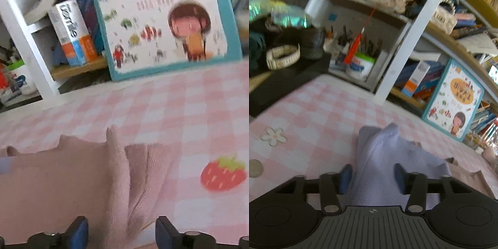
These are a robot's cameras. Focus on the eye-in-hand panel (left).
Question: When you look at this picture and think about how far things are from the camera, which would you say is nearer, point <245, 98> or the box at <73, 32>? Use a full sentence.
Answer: Measured from the camera, the closer of point <245, 98> and the box at <73, 32> is point <245, 98>.

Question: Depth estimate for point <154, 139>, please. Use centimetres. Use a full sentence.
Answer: Seen from the camera, point <154, 139> lies at a depth of 27.2 centimetres.

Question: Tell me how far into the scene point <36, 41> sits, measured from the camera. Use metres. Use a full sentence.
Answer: Looking through the camera, point <36, 41> is about 0.550 metres away.

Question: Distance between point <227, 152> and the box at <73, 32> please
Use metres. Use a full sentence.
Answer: The vector from point <227, 152> to the box at <73, 32> has a length of 0.423 metres.

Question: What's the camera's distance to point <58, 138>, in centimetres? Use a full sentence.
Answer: The distance between the lens and point <58, 138> is 36.2 centimetres.

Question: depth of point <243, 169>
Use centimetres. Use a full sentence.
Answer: In camera coordinates, point <243, 169> has a depth of 19.0 centimetres.

